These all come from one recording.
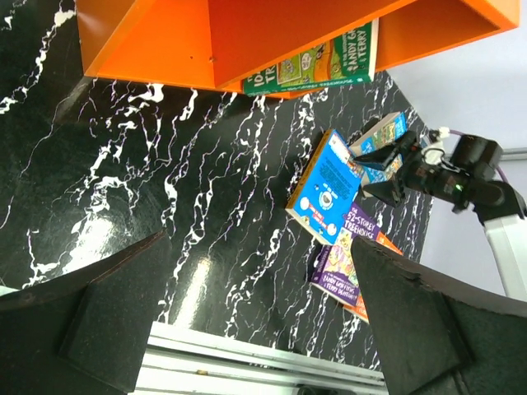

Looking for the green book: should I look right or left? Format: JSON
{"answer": "right"}
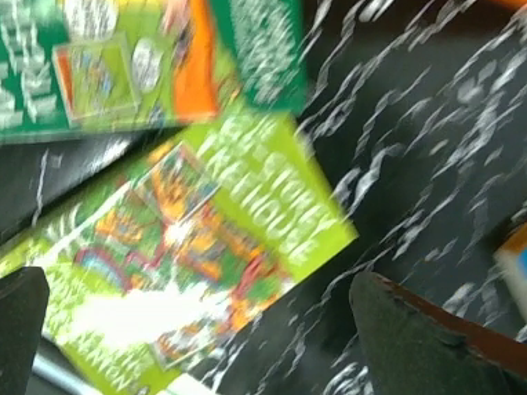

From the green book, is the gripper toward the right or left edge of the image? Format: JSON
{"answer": "right"}
